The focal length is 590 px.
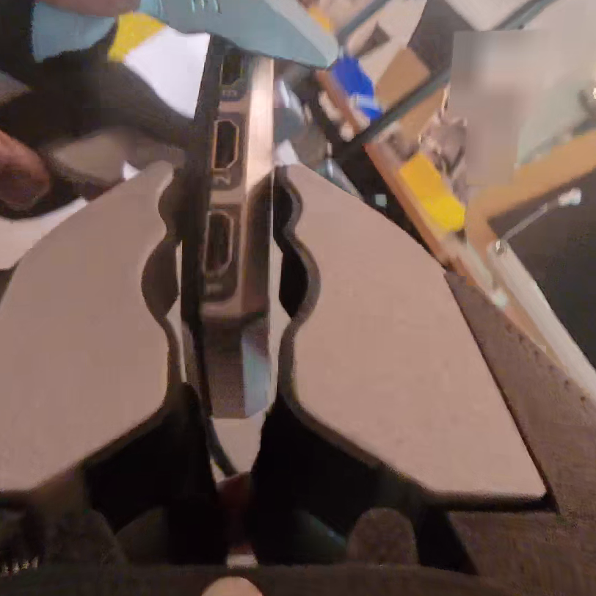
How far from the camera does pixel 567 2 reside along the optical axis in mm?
4818

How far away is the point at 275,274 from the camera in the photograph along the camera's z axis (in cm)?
40.5

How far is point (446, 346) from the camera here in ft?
0.284

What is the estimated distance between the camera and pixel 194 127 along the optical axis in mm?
134

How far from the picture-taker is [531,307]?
0.547 m

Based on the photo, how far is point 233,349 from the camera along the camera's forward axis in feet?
0.401

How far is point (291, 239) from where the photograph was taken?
102mm

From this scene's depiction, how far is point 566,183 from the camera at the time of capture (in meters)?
0.584
